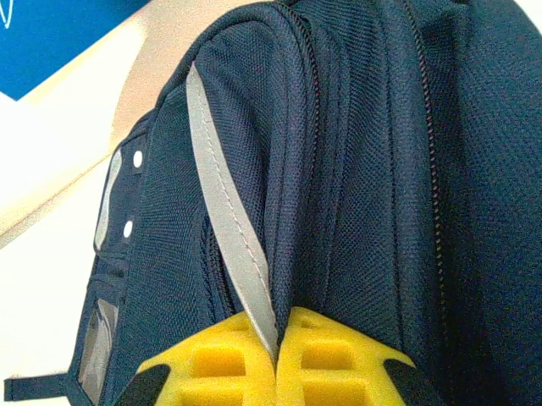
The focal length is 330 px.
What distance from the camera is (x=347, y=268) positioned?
8.6 centimetres

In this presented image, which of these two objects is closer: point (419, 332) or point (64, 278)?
point (419, 332)

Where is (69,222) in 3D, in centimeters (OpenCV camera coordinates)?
(-28.7, 2.9, 46.8)

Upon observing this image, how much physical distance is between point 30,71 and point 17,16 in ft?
0.189

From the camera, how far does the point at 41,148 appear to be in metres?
0.437

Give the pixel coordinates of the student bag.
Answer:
(364,169)

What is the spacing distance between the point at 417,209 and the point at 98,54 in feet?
1.396

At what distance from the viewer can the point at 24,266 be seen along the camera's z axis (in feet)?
1.520

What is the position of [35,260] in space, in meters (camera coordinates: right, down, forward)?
(-0.332, 0.081, 0.462)

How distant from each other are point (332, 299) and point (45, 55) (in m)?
0.420

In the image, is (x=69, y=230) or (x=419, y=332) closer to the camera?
(x=419, y=332)

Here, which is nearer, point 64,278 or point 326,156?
point 326,156

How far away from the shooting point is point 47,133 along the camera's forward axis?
42.5 cm

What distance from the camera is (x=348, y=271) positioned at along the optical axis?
0.086 meters

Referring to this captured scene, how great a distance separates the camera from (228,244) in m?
0.083

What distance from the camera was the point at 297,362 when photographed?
63 millimetres

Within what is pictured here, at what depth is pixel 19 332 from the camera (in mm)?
429

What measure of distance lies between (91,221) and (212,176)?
435 mm
